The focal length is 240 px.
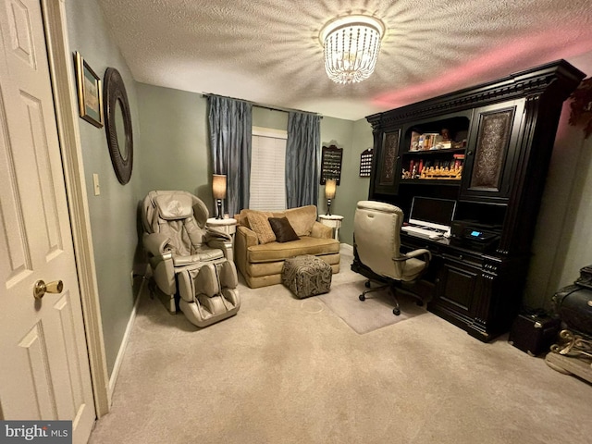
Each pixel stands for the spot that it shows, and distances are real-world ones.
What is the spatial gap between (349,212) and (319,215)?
23.0 inches

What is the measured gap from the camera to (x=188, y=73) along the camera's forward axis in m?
2.61

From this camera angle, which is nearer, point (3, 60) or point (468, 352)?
point (3, 60)

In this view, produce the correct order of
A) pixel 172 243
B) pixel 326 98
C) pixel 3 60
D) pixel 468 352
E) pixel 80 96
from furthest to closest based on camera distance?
1. pixel 326 98
2. pixel 172 243
3. pixel 468 352
4. pixel 80 96
5. pixel 3 60

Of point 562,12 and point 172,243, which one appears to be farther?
point 172,243

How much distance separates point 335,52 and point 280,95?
5.00 feet

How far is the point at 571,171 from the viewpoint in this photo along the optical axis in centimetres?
202

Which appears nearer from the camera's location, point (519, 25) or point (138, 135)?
point (519, 25)

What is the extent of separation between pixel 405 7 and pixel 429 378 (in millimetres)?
2441

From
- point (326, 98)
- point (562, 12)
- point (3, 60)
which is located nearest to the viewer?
point (3, 60)

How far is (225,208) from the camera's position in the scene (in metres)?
3.50

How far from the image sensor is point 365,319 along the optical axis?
2314 millimetres

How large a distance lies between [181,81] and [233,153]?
3.31 ft

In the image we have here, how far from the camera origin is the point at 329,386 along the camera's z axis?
1554 millimetres

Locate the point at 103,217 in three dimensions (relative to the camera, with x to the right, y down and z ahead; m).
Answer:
(-1.20, -0.03, 1.48)

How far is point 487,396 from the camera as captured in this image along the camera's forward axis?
1.52m

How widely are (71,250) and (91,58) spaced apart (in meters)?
1.14

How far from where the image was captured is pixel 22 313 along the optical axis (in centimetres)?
75

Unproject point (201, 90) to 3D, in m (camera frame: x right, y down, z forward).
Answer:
(-1.24, -1.72, 3.11)

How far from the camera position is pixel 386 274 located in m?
2.39

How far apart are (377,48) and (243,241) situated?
2.34m

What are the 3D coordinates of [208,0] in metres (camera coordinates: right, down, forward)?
(-0.55, -1.40, 1.50)

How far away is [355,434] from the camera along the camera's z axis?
1.26 meters
